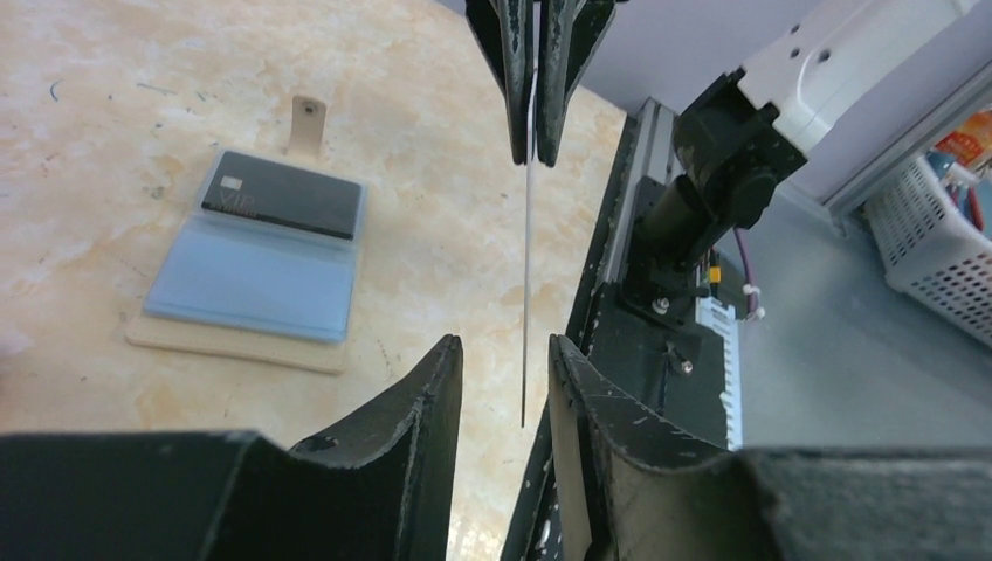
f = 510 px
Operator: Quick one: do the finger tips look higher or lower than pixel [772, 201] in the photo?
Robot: The finger tips are lower in the photo.
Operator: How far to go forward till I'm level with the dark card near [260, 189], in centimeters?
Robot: That'd be 16.4 cm.
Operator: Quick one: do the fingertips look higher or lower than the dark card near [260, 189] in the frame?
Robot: The fingertips are lower in the frame.
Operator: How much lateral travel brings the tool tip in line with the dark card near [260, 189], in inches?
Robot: Something like 6.0 in left.
